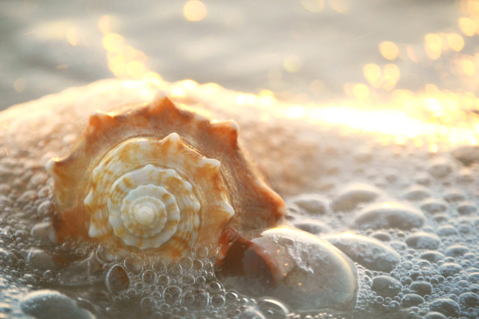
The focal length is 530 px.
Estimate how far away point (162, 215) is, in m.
0.122
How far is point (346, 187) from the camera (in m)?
0.161
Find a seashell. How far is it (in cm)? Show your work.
Pixel: (158, 183)
Opposite edges: (53, 179), (283, 202)
Size in the image = √((283 − 53)² + (202 − 179)²) = 231 px
True size ≈ 5.5 cm
Depth = focal length × true size / size in the image = 530 × 5.5 / 231 = 12.6 cm
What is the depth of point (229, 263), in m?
0.127
